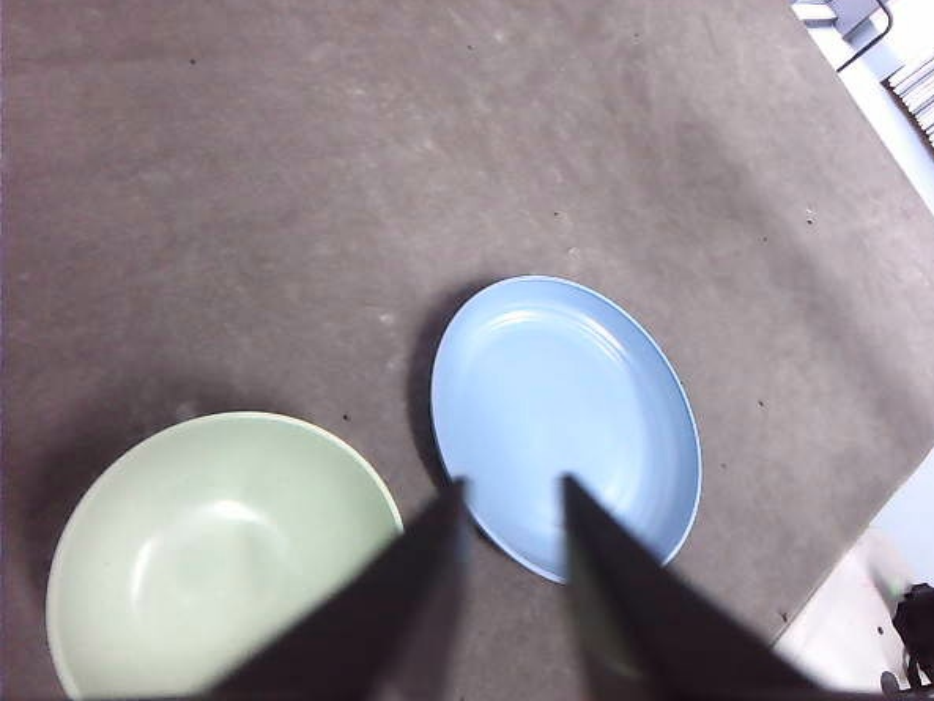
end effector lateral offset to the plate at 567,419: right 1.3 inches
finger-to-bowl at 221,552 gap: 10.3 inches
estimated depth of the plate at 567,419: 18.3 inches
